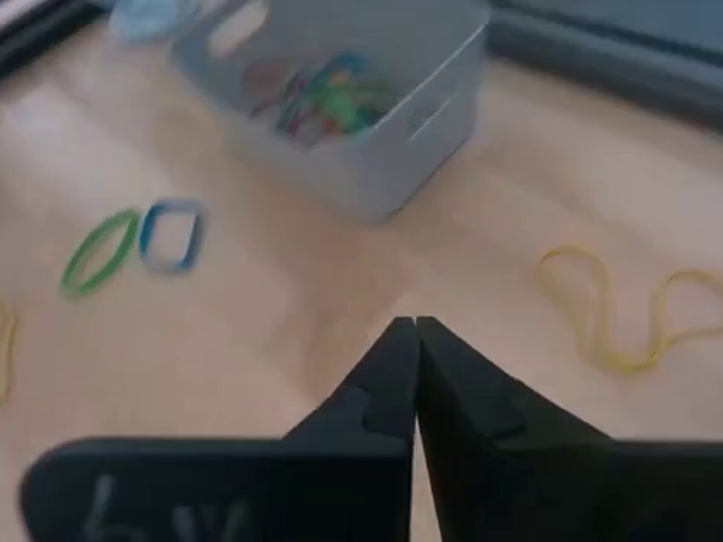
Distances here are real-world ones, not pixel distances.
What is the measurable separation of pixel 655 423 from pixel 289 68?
1.229 feet

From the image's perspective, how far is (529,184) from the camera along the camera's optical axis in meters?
0.316

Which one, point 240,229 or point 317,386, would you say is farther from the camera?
point 240,229

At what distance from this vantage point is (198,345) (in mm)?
302

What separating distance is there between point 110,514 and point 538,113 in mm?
369

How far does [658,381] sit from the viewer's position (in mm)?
235

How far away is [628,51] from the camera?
1.135 ft

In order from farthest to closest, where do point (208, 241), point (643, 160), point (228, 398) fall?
point (208, 241) > point (643, 160) > point (228, 398)

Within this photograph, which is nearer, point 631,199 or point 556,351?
point 556,351

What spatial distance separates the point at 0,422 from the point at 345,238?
24.3 cm

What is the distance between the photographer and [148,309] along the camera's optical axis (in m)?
0.326

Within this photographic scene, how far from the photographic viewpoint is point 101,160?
430 millimetres

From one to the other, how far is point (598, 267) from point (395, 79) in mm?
221

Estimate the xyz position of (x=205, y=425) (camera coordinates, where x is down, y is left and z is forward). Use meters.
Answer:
(0.086, 0.087, 0.272)

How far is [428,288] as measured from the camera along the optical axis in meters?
0.290

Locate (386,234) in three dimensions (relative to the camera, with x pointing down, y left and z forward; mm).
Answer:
(-24, -16, 319)

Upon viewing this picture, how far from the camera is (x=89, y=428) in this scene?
28.6cm

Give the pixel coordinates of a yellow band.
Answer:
[625, 363]
